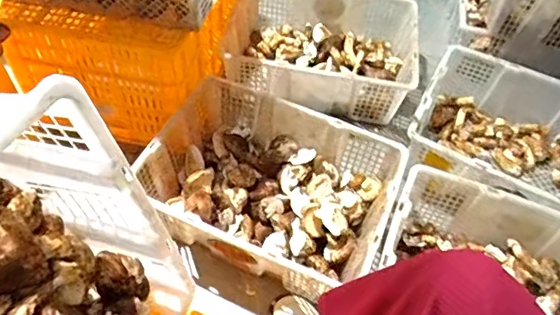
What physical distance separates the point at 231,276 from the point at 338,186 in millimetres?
296

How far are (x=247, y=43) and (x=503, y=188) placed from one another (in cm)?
71.7

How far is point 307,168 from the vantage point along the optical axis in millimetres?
1010

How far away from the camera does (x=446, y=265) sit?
18.32 inches

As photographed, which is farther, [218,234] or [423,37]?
[423,37]

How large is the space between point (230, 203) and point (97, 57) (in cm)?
39.4

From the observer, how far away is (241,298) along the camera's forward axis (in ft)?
3.019

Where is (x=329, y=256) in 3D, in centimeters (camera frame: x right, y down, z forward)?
(9.6, 19.5, 93.0)

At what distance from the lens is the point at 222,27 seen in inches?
45.91

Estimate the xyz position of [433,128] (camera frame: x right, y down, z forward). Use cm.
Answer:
(37.8, -7.2, 118.0)

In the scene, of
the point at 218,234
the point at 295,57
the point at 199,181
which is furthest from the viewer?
the point at 295,57

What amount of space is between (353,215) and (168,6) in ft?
1.790

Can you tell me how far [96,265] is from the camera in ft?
1.627

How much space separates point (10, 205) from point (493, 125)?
3.394 ft

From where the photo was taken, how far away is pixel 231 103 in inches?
42.31

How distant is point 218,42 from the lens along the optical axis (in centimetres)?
115.5

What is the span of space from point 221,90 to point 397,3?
0.496 m

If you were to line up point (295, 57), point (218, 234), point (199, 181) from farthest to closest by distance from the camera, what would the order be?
point (295, 57)
point (199, 181)
point (218, 234)

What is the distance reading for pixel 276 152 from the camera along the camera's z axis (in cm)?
101.0

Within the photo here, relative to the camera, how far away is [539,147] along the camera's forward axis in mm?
1110

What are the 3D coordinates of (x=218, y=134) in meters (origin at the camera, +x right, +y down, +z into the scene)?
(-0.141, -0.052, 1.075)

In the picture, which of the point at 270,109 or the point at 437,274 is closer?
the point at 437,274

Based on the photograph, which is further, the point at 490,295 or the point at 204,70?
the point at 204,70
